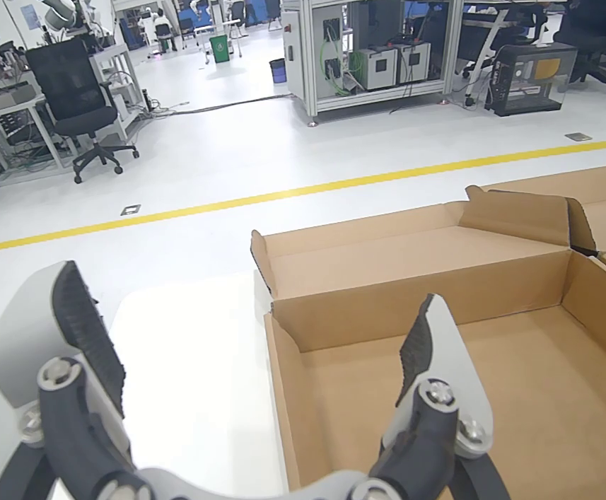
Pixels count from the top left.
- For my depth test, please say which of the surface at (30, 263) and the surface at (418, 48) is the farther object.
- the surface at (418, 48)
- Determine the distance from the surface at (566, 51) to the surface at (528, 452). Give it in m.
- approximately 3.32 meters
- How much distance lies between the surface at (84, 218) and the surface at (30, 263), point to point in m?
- approximately 0.51 meters
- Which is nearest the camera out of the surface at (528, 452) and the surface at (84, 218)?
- the surface at (528, 452)
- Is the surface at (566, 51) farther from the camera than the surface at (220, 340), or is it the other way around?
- the surface at (566, 51)
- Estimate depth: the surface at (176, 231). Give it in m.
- approximately 1.93 meters
